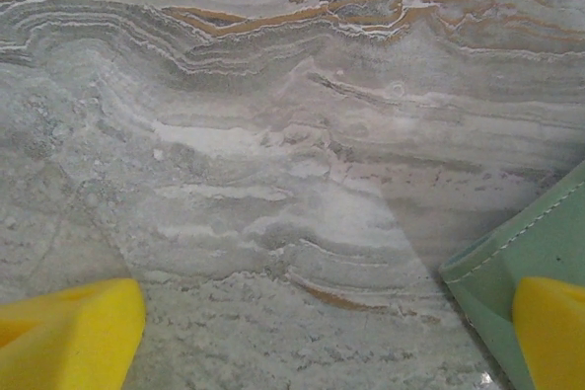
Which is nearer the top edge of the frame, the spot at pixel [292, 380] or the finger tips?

the finger tips

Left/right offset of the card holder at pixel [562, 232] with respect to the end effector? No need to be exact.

right 6 centimetres

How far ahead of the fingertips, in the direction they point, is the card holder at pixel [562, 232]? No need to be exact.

1 centimetre

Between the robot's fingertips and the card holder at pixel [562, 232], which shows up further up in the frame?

the card holder at pixel [562, 232]

